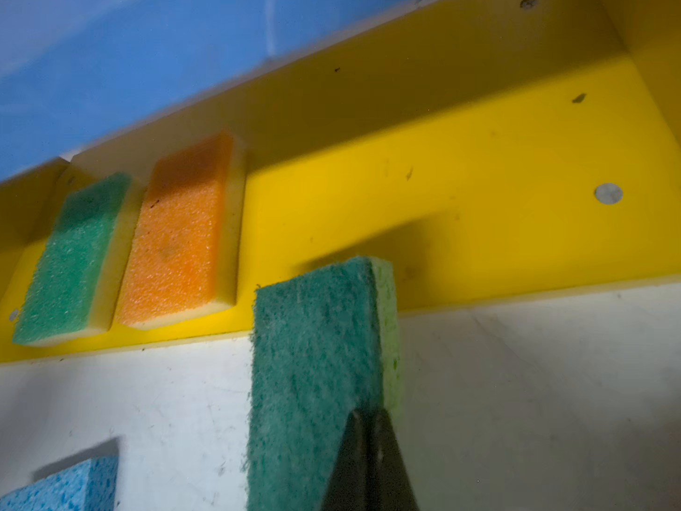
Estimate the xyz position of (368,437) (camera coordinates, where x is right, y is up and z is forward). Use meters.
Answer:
(0.007, -0.044, 0.082)

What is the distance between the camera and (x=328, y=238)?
178 mm

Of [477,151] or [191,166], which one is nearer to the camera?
[477,151]

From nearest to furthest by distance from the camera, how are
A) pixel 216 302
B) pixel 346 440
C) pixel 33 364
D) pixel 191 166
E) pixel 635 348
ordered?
pixel 346 440 < pixel 635 348 < pixel 216 302 < pixel 191 166 < pixel 33 364

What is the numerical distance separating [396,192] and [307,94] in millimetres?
115

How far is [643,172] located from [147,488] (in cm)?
28.5

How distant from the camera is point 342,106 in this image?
0.693 feet

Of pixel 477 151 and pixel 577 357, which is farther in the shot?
pixel 477 151

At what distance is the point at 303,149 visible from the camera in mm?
213

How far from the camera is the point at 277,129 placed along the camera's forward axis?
23.3 centimetres

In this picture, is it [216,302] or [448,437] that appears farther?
[216,302]

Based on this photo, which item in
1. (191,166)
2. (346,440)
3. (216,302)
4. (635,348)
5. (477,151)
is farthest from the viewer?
(191,166)

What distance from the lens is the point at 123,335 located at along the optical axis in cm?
22.4

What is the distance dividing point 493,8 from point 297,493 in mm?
257

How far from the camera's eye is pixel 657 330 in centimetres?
10.9

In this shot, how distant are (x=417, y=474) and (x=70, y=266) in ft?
0.861

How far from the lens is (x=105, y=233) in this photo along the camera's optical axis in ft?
0.800

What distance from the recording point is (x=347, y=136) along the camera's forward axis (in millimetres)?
199

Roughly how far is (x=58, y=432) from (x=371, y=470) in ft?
0.864

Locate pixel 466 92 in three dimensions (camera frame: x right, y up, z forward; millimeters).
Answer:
(73, 88, 171)

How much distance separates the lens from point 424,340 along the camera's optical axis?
0.482ft

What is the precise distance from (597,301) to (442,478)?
93 millimetres

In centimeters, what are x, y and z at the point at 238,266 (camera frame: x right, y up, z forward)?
(-6.2, -0.6, 20.1)
